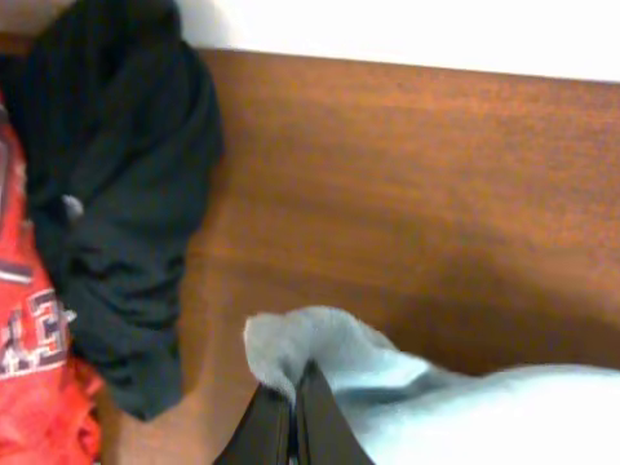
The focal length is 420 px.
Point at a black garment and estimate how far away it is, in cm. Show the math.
Location: (109, 88)
Edges: (35, 228), (207, 188)
Span in pixels = √((207 − 35)² + (228 − 188)²) = 177 px
Physical span ≈ 10.9 cm
Depth = focal length × physical span / span in pixels = 420 × 10.9 / 177 = 25.9 cm
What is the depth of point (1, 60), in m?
0.290
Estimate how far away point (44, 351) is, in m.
0.240
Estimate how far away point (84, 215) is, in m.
0.259
